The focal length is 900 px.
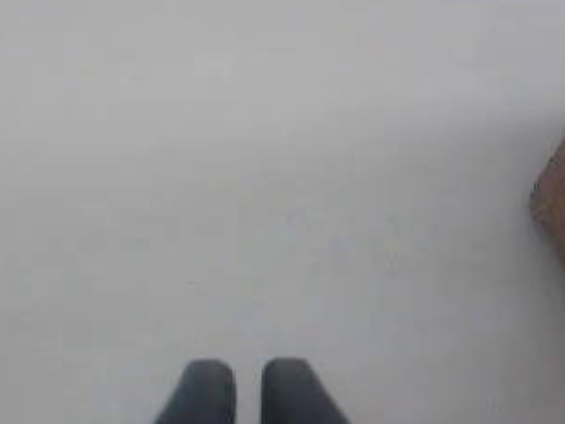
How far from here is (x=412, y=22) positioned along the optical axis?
21.61 inches

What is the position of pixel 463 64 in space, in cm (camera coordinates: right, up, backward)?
(10.7, 8.7, -53.8)

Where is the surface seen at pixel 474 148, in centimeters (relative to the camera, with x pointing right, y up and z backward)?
(10.8, 3.6, -51.1)

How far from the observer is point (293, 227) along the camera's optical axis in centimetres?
47.5

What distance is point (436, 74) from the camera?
1.747 ft

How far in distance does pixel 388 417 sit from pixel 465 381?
0.146 feet

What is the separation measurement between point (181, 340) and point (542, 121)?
0.804 ft

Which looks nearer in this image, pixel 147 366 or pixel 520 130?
pixel 147 366

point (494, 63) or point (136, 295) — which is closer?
point (136, 295)

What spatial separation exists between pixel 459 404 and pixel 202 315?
0.134m

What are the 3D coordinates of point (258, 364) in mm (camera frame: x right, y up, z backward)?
(-12, -75, -439)

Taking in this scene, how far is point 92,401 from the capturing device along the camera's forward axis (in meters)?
0.421

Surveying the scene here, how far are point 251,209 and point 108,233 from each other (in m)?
0.076

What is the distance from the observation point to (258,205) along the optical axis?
47.9 cm

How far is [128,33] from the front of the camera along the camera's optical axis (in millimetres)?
522

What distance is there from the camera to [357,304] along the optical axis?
459 millimetres

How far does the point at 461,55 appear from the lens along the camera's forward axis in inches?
21.31

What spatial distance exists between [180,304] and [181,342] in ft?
0.067

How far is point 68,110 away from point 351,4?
18.3 cm

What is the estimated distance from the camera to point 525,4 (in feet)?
1.854
